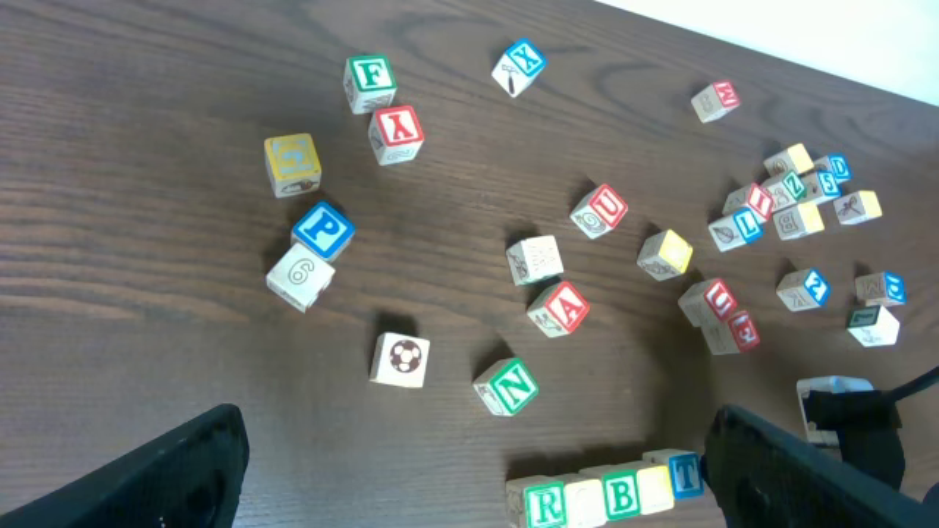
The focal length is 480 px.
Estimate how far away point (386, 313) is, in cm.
33.9
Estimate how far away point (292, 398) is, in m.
0.302
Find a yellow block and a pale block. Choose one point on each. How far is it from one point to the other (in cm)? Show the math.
Yellow block: at (291, 156), depth ≈ 31.1 cm
Pale block: at (402, 351), depth ≈ 30.5 cm
Offset across the image ≈ 14.7 cm
Depth offset = 31.1 - 30.5 = 0.6 cm
Straight-line distance = √(offset across the image² + depth offset²) = √(14.7² + 0.6²) = 14.7 cm
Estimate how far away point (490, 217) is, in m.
0.390
